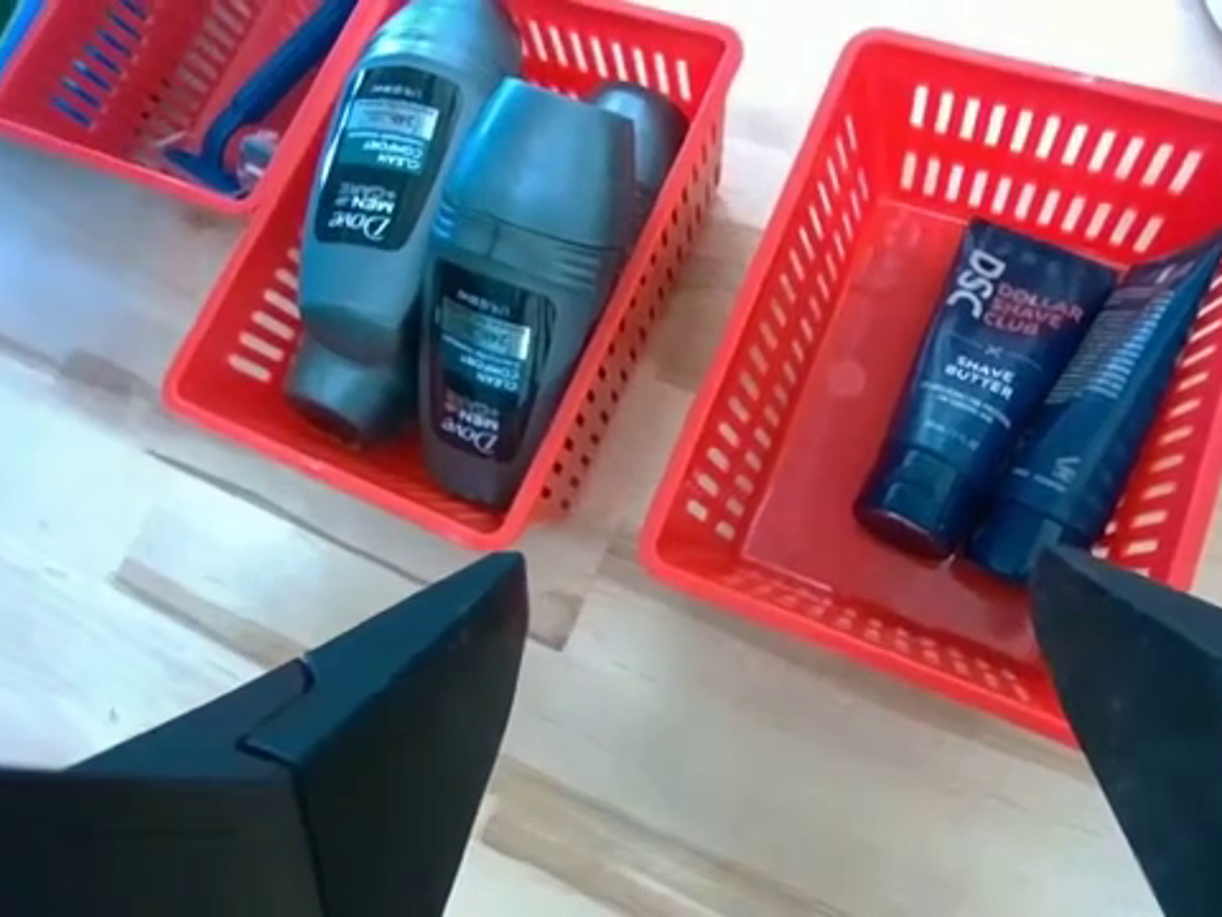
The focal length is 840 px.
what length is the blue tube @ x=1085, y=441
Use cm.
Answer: 9.7 cm
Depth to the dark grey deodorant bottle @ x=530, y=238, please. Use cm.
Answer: 19.1 cm
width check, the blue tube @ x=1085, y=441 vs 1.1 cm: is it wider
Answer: Yes
